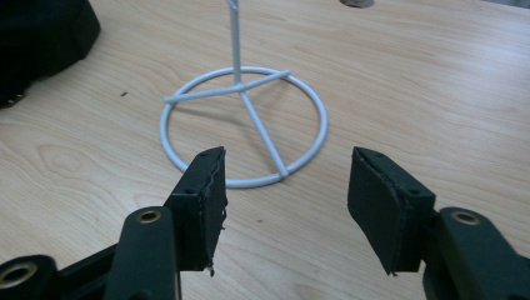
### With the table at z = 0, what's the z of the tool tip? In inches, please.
Approx. 2.7 inches.

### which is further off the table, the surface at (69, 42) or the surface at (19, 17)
The surface at (19, 17).

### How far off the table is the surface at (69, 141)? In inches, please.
Approx. 0.0 inches.

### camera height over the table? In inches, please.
Approx. 6.3 inches.

